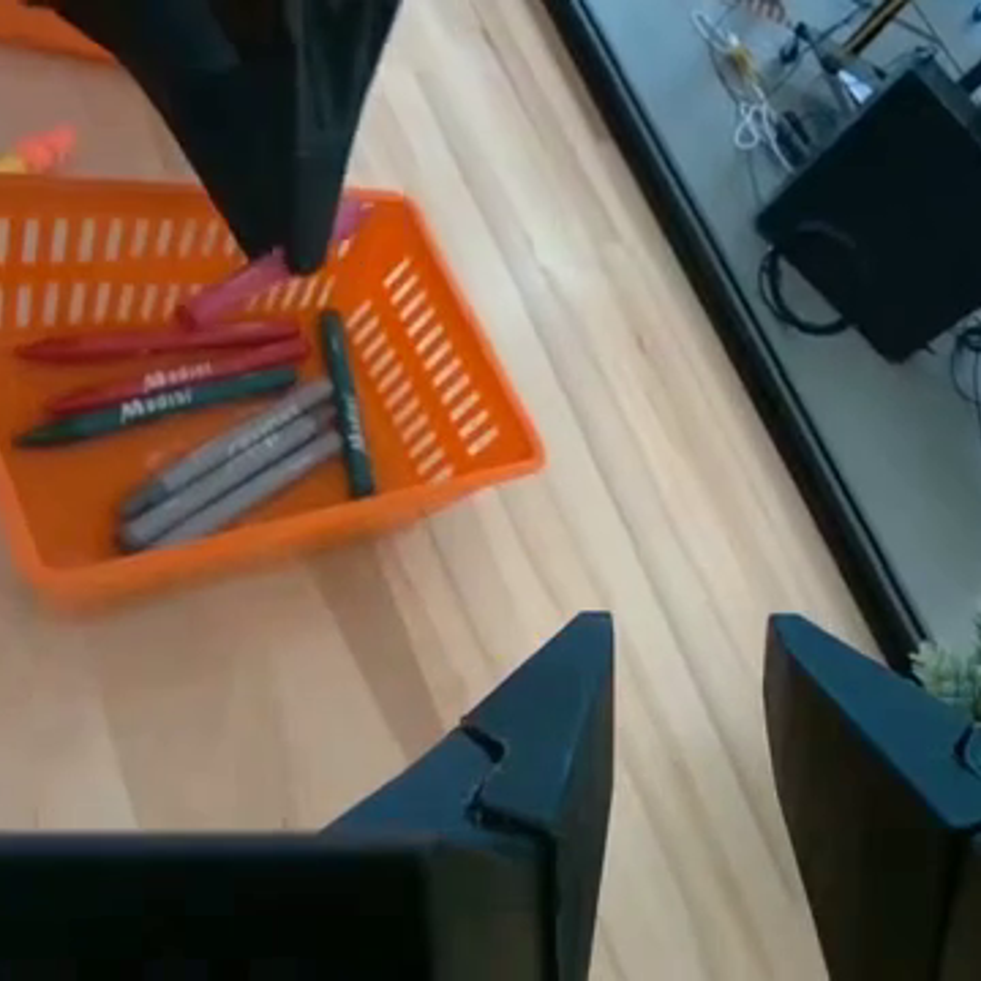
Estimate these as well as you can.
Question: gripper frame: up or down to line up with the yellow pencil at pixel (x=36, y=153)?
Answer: Move the gripper up.

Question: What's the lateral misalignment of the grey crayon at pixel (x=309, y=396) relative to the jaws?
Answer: Just about 11.8 cm left.

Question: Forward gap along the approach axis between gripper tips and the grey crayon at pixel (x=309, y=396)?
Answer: About 20.6 cm along the axis.

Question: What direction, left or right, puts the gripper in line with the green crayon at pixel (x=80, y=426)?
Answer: Left, judging by the image.

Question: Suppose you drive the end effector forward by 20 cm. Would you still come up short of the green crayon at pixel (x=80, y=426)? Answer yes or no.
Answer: No.

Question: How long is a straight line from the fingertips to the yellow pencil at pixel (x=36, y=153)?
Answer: About 30.1 cm straight-line.

